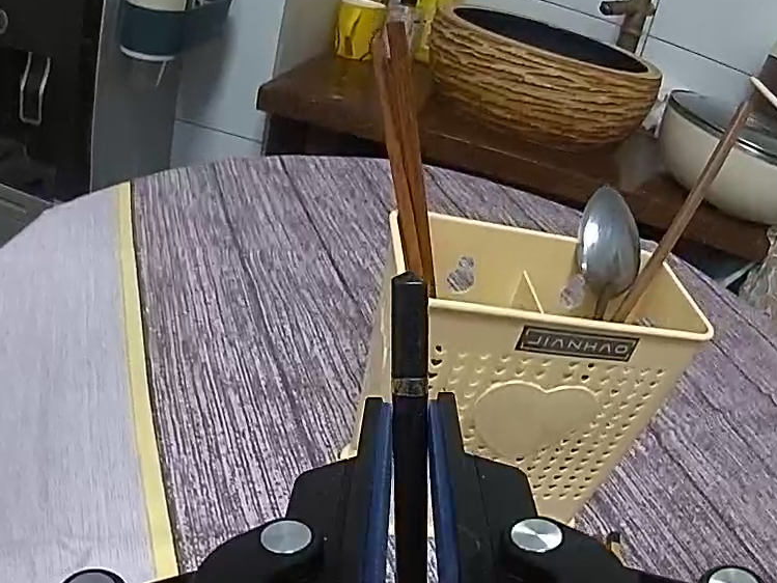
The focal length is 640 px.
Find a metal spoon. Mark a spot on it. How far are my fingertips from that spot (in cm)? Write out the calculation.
Where the fingertips would meet: at (407, 416), depth: about 13.1 cm
Metal spoon: at (605, 245), depth: about 29.9 cm
Ahead = object depth - fingertip depth = 29.9 - 13.1 = 16.8 cm
Right of the fingertips: about 9.6 cm
Down from the fingertips: about -3.7 cm
Distance = sqrt(ahead^2 + right^2 + down^2) = sqrt(16.8^2 + 9.6^2 + (-3.7)^2) = 19.7 cm
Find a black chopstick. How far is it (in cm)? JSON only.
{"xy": [410, 343], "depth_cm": 11.6}
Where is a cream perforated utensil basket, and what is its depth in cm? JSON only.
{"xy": [574, 385], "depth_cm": 26.0}
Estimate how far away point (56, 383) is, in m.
0.332
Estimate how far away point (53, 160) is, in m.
0.784
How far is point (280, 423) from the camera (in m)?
0.359
